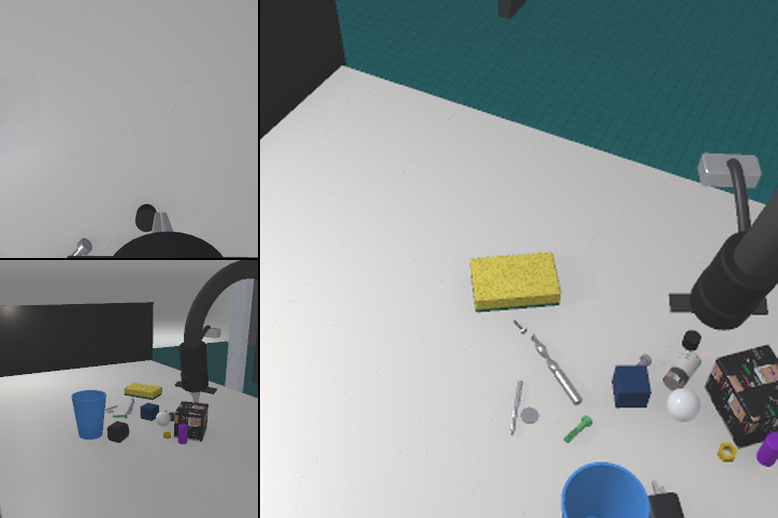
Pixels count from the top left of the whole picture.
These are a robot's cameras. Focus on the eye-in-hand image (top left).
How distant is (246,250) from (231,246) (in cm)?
1.6

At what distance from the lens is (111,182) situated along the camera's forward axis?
0.223m

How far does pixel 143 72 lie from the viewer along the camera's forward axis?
0.225 meters

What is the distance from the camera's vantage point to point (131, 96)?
0.740 ft

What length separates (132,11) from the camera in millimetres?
231

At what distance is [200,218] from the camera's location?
0.210m

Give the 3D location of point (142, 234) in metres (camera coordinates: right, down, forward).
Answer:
(0.014, 0.110, 0.216)

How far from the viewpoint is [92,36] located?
23.4cm

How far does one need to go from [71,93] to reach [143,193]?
0.437ft

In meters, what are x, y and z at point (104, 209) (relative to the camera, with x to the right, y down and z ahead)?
(-0.026, 0.085, 0.222)

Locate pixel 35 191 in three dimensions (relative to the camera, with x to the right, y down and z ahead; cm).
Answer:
(-10.0, 6.8, 23.2)

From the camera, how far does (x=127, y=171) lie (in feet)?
0.726

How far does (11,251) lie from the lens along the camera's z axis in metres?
0.231

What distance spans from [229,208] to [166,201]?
65 mm

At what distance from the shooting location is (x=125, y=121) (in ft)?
0.737

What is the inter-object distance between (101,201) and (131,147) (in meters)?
0.065
